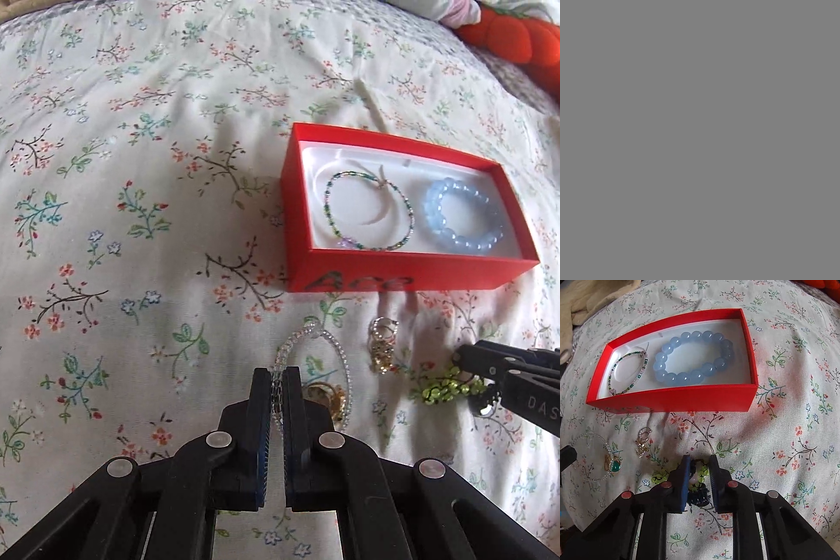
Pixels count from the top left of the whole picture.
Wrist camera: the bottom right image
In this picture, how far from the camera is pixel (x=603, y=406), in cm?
12.9 centimeters.
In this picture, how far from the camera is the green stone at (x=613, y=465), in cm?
14.8 centimeters.
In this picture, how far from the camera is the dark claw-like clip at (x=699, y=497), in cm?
10.4 centimeters.
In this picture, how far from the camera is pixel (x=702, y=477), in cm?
11.5 centimeters.
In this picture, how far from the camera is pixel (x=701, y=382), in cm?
10.1 centimeters.
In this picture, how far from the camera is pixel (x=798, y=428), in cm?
10.9 centimeters.
